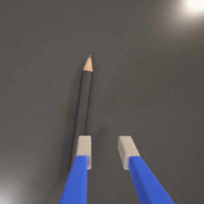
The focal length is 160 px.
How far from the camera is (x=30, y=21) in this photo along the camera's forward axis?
0.142 m

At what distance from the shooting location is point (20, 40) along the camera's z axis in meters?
0.140

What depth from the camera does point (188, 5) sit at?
0.565 ft

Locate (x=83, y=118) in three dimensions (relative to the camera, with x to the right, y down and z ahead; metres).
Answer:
(-0.015, 0.014, 0.135)

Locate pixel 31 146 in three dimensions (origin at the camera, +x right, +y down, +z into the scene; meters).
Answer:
(-0.060, 0.039, 0.135)

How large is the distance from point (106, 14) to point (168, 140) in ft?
0.433

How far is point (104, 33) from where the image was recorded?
0.507ft

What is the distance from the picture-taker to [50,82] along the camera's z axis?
0.467 ft

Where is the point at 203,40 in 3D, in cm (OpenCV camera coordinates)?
(9.9, -6.1, 17.2)

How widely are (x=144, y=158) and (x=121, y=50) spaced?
10.1cm

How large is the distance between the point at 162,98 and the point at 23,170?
0.140 m

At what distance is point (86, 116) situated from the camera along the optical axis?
138 millimetres

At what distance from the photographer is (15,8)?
0.463 ft

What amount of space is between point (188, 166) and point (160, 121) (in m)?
0.050

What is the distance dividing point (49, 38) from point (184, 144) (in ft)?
0.516

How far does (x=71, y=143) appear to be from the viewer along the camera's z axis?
0.465 feet

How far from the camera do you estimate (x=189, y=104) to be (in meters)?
0.165
